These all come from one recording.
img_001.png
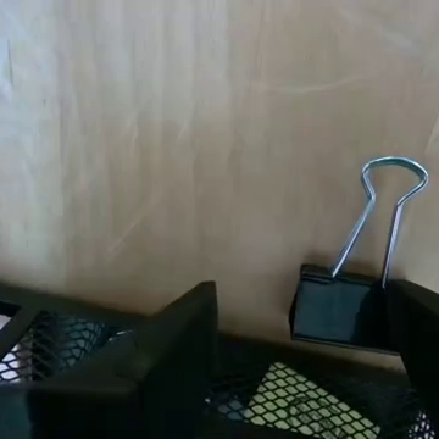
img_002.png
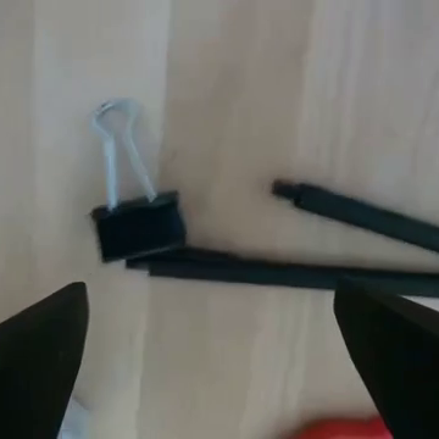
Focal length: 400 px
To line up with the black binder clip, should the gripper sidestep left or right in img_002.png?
left

